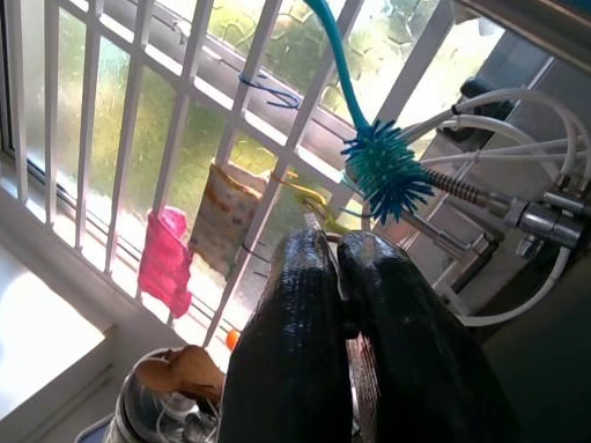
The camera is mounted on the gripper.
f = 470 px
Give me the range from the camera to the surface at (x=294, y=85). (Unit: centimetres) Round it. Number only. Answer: 66
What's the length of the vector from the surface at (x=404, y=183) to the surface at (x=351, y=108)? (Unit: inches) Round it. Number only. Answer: 4
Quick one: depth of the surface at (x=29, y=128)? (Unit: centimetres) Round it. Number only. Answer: 116
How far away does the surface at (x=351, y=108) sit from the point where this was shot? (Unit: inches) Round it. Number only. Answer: 17
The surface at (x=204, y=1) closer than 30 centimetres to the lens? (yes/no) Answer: No
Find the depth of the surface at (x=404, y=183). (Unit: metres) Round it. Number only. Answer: 0.39
